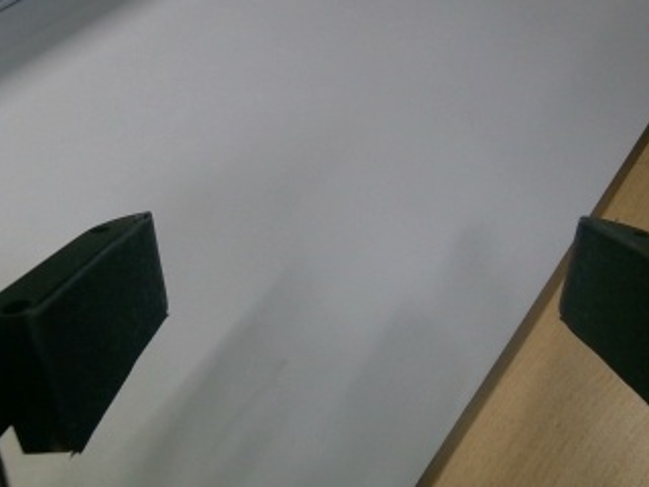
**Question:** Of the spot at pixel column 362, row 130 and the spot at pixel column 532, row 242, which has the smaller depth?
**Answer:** spot at pixel column 532, row 242

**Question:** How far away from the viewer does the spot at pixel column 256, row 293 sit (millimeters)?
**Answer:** 133

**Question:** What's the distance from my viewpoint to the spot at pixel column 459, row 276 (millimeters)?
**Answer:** 134

